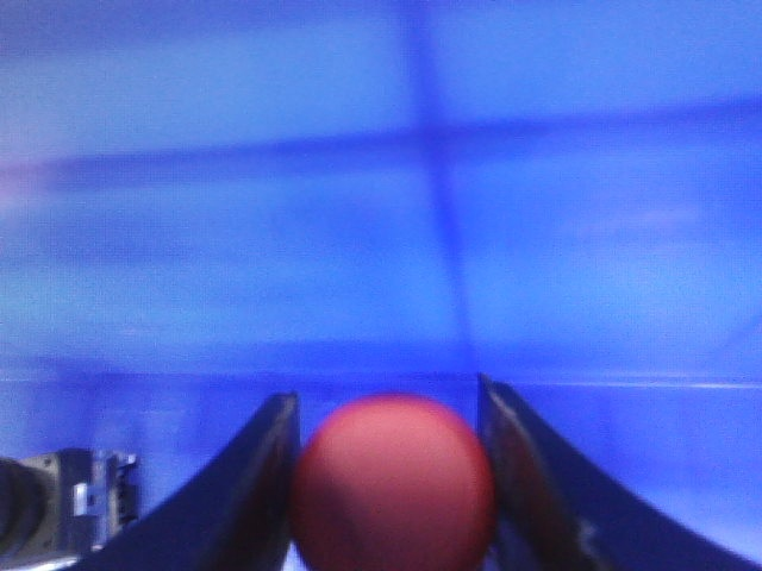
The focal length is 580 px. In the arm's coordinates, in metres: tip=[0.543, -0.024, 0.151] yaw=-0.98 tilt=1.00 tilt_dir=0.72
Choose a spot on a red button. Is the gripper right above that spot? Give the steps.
Red button: at (394, 482)
Spot straight below the gripper: (389, 431)
Error right in the image ≈ 0.004 m
Error up in the image ≈ -0.014 m
Image right, in the arm's axes = (cos(yaw), sin(yaw)) = (cos(-0.98), sin(-0.98)) = (0.557, -0.830)
Image up, in the arm's axes = (-sin(yaw), cos(yaw)) = (0.830, 0.557)
Move = error right · image right + error up · image up = 0.004 · (0.557, -0.830) + (-0.014) · (0.830, 0.557) = (-0.009, -0.011) m
Target = tip + move = (0.543, -0.024) + (-0.009, -0.011) = (0.534, -0.035) m
Length of the move = √((-0.009)² + (-0.011)²) = 0.014 m
Lined up (within 0.02 m)? 0.014 < 0.02, so yes
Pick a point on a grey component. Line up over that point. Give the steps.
Grey component: at (58, 499)
Spot straight below the gripper: (389, 431)
Error right in the image ≈ -0.089 m
Error up in the image ≈ 0.000 m
Image right, in the arm's axes = (cos(yaw), sin(yaw)) = (cos(-0.98), sin(-0.98)) = (0.557, -0.830)
Image up, in the arm's axes = (-sin(yaw), cos(yaw)) = (0.830, 0.557)
Move = error right · image right + error up · image up = -0.089 · (0.557, -0.830) + 0.000 · (0.830, 0.557) = (-0.050, 0.074) m
Target = tip + move = (0.543, -0.024) + (-0.050, 0.074) = (0.493, 0.050) m
Length of the move = √((-0.050)² + 0.074²) = 0.089 m
Lined up before the move (within 0.02 m)? 0.089 ≥ 0.02, so no
